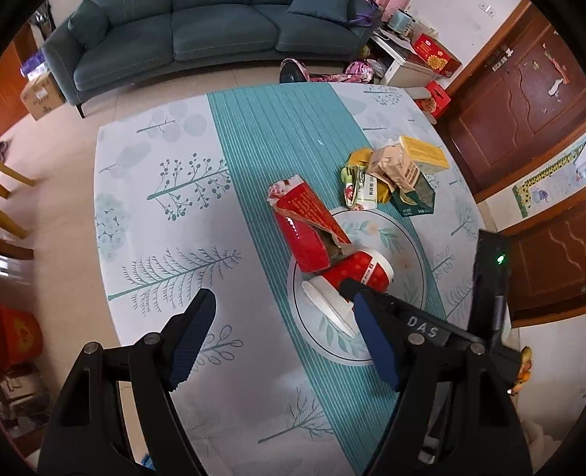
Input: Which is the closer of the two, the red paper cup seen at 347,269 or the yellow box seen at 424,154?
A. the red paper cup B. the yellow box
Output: A
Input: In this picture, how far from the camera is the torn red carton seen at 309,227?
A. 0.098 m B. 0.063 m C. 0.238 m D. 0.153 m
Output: C
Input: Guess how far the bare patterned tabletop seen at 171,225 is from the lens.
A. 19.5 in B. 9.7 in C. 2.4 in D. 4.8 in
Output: B
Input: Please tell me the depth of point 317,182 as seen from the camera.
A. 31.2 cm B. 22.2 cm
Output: A
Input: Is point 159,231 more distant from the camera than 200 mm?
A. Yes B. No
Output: A
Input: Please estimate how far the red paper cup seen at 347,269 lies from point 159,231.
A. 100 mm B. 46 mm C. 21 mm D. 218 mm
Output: D
